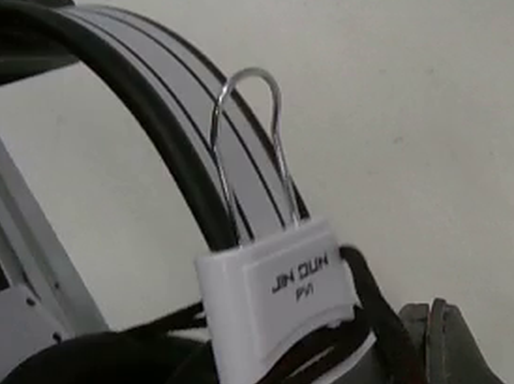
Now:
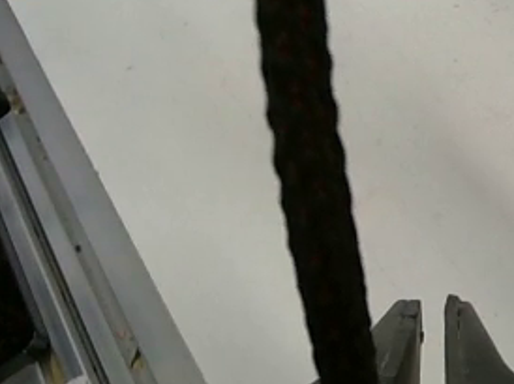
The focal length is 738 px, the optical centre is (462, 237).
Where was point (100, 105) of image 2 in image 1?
[45, 159]
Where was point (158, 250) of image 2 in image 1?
[104, 284]
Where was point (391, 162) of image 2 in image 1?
hidden
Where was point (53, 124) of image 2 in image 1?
[16, 181]
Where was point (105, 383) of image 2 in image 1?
out of view
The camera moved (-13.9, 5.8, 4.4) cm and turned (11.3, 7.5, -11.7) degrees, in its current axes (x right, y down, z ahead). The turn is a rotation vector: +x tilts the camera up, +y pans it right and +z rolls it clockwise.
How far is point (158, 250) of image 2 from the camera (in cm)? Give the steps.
Match in image 1: (104, 284)
Lens distortion: small
Without the rotation = (104, 284) rotated by (-11.3, -7.5, 11.7) degrees = (-52, 350)
Shift in x = -52 - 158 = -210 px
Pixels from centre = -52 - 462 = -514 px
Depth = (focal length * move right - pixels from centre * move ahead) / shift = (738 * (-13.9) - (-514) * 4.4) / (-210) = (-10258.2 - (-2261.6)) / (-210) = -7996.6 / (-210) = 38.1 cm
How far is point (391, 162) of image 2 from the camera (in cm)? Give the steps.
Match in image 1: hidden, so can't triangulate
Depth ~ 38.1 cm
